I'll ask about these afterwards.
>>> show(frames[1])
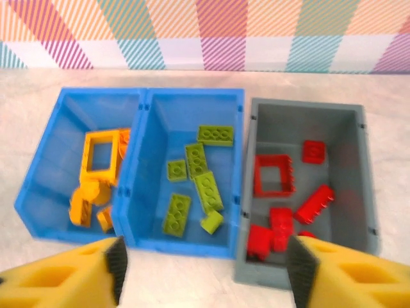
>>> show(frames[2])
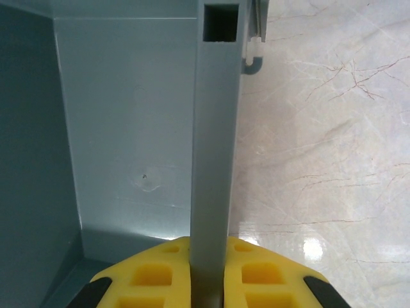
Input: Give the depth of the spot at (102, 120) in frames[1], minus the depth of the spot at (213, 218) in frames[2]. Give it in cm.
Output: 39.9 centimetres
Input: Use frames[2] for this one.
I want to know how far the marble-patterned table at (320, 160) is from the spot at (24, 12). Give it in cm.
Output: 21.2 centimetres
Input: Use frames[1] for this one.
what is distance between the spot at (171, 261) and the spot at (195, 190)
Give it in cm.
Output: 11.9 centimetres
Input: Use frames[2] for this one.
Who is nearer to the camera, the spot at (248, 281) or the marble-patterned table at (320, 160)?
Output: the spot at (248, 281)
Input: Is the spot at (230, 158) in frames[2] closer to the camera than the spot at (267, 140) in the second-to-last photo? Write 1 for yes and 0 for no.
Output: 1
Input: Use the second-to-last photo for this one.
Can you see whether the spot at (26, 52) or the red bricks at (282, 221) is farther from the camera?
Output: the spot at (26, 52)
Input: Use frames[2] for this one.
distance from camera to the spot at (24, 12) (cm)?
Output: 15.7 centimetres
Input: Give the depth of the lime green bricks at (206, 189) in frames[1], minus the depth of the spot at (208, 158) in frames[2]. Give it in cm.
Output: 34.0 centimetres
